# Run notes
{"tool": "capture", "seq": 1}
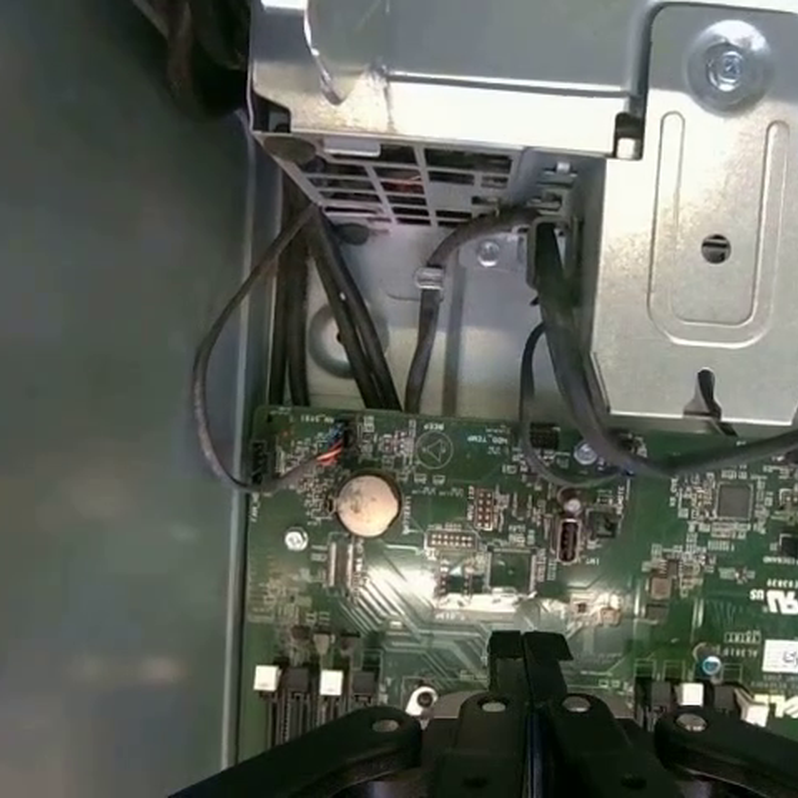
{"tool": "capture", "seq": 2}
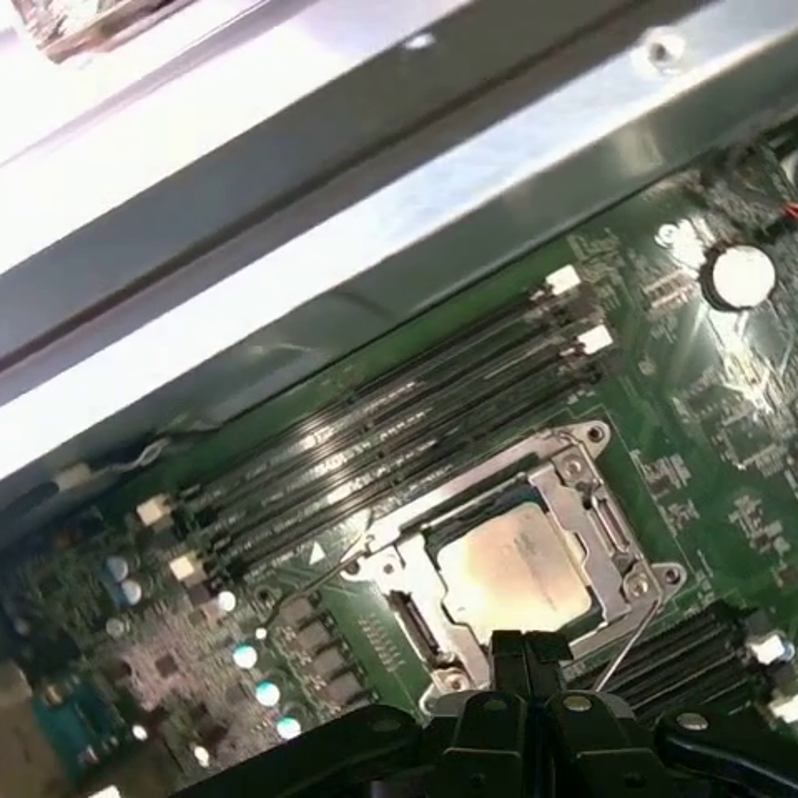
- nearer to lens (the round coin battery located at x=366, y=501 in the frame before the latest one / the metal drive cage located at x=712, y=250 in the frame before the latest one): the metal drive cage
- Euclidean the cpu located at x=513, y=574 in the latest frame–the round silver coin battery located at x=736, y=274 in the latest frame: 123mm
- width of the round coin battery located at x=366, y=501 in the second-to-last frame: 20mm
